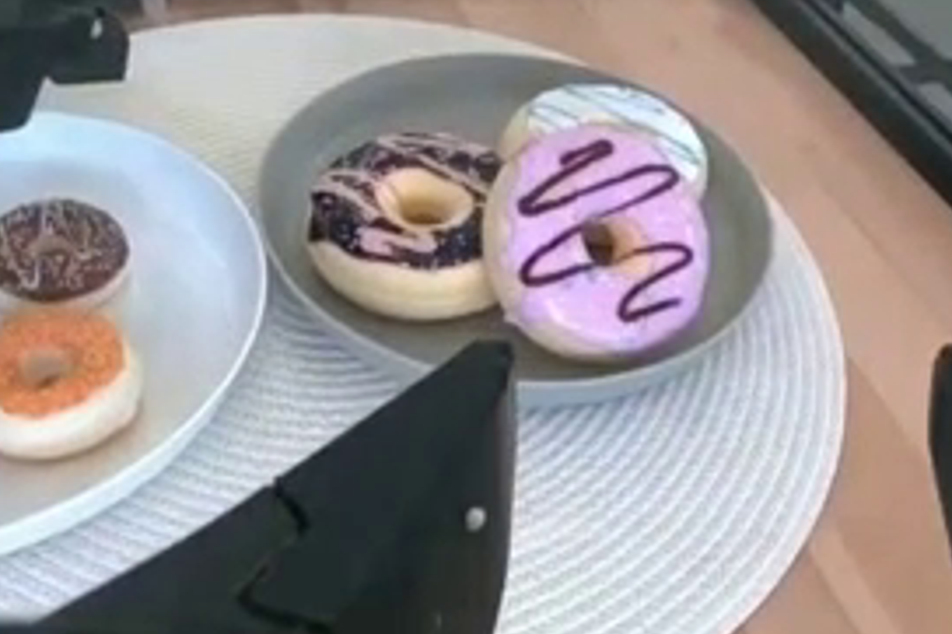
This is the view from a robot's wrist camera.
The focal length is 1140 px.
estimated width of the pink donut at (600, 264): 7.7cm
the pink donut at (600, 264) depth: 38.7cm
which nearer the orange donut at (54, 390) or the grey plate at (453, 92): the orange donut
